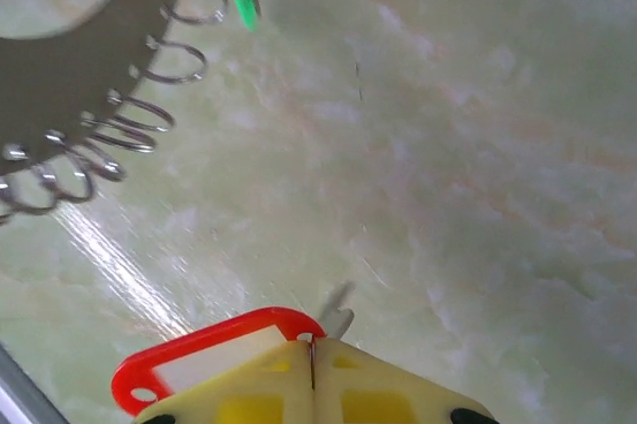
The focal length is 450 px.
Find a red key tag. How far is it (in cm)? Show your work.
Location: (156, 373)
Edge pixels: (113, 393), (305, 313)
Size in the image = √((305 - 113)² + (393 - 313)²) = 208 px
Real size ≈ 4.6 cm
Distance = focal length · real size / size in the image = 450 · 4.6 / 208 = 10.0 cm
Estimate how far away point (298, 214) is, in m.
0.219
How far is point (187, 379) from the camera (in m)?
0.096
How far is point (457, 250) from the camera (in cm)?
21.1
